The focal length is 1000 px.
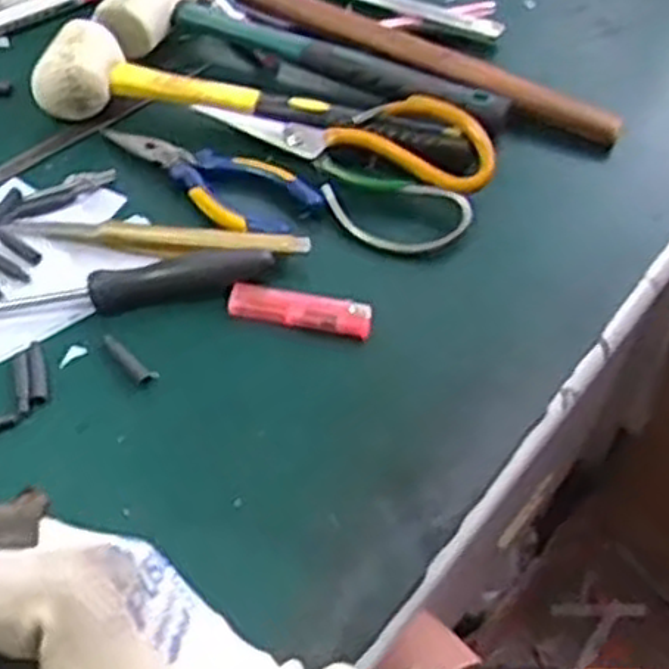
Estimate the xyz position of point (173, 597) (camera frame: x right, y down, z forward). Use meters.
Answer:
(-0.045, 0.073, 0.280)

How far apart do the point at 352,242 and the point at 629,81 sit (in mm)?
327

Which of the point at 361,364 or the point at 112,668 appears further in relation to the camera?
the point at 361,364

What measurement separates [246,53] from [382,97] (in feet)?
0.346

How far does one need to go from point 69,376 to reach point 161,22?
28.4 cm

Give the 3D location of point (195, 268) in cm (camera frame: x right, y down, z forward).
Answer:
(-8.1, -3.8, 57.3)

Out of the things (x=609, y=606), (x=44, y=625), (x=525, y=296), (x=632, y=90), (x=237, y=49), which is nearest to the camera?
(x=44, y=625)

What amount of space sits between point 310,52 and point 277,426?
11.18 inches

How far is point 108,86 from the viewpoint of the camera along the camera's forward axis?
64.2 cm

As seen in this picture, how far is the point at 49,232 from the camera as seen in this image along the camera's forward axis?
591mm

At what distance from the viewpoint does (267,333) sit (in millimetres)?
555

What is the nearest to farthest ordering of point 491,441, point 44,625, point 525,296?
point 44,625, point 491,441, point 525,296

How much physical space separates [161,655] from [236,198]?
15.18 inches

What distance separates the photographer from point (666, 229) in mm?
627

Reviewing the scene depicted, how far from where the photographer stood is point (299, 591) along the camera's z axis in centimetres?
47.8

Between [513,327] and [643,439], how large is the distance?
26.81 inches

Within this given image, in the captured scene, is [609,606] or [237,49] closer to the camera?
[237,49]

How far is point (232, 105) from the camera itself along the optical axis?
64.0 cm

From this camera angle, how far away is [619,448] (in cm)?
123.4

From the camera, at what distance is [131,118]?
2.140ft

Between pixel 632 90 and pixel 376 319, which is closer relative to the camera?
pixel 376 319

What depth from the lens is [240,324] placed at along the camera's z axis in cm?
55.7

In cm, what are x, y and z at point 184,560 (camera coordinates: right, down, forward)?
(-7.2, 10.8, 48.6)
